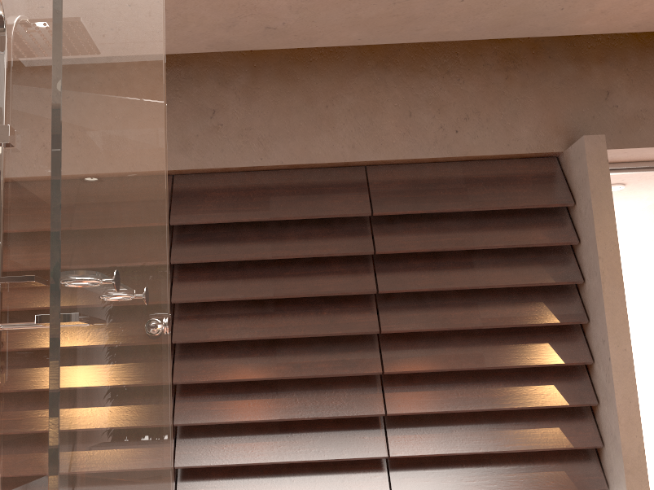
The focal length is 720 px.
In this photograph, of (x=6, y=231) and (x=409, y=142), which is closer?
(x=6, y=231)

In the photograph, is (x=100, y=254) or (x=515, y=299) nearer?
(x=100, y=254)

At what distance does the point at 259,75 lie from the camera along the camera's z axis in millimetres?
3680

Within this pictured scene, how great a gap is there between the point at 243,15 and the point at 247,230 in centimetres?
102

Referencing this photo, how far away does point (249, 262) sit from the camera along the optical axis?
354 centimetres

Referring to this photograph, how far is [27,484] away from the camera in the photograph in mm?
1776

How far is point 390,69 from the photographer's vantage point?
12.2 feet

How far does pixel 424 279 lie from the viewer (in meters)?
3.48

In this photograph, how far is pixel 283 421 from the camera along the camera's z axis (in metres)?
3.41

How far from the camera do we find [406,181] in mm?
3637

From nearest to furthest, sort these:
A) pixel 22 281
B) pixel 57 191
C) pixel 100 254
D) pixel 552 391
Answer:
pixel 57 191 → pixel 100 254 → pixel 22 281 → pixel 552 391

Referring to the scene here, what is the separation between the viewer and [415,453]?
331 centimetres

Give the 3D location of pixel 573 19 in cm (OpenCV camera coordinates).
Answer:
(112, -103, 336)

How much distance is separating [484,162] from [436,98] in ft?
1.33

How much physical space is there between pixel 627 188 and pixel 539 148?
2.10 ft

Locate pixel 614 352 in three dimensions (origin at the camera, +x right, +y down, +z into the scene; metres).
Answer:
(1.27, 0.47, 3.26)

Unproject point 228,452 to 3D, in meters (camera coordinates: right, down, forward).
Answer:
(-0.45, 0.96, 3.30)

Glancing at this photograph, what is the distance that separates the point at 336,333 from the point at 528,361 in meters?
0.90

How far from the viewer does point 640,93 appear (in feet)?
12.3

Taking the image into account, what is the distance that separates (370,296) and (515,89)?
1.29 m

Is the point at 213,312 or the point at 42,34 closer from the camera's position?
the point at 42,34

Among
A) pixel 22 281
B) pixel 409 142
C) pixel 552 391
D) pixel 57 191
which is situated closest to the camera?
pixel 57 191

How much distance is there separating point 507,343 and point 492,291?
26 centimetres
